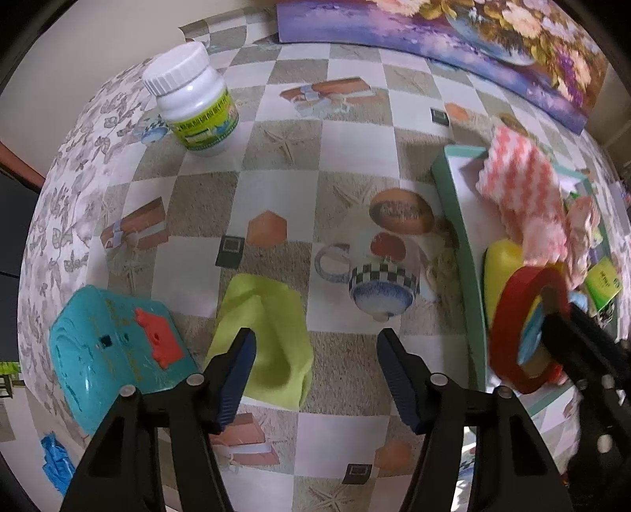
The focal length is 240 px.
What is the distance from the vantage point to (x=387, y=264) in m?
0.169

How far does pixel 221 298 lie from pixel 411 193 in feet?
0.555

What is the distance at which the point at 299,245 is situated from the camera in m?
0.173

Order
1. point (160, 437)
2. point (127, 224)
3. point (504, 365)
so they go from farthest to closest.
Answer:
point (127, 224), point (160, 437), point (504, 365)

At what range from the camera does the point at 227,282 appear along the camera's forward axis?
0.171m

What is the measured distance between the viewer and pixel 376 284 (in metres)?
0.166

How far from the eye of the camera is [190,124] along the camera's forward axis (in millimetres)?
143

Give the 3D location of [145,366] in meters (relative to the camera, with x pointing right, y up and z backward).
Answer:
(-0.092, -0.052, -0.100)

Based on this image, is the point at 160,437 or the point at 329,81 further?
the point at 329,81

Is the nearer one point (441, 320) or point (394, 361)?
point (394, 361)

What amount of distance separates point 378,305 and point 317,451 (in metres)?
0.122

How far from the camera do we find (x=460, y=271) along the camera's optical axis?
0.524 feet

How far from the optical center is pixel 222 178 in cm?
18.7

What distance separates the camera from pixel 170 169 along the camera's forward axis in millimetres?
193

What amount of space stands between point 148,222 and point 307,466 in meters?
0.249

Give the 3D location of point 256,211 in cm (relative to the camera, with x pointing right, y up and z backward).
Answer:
(-4.4, 4.6, -18.0)

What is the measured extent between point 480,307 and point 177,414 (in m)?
0.169

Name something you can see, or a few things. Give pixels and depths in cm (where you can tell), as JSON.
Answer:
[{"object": "lime green cloth", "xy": [268, 335]}, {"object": "white pill bottle", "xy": [193, 98], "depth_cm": 12.5}, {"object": "red clasp", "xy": [160, 338], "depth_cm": 13.0}]
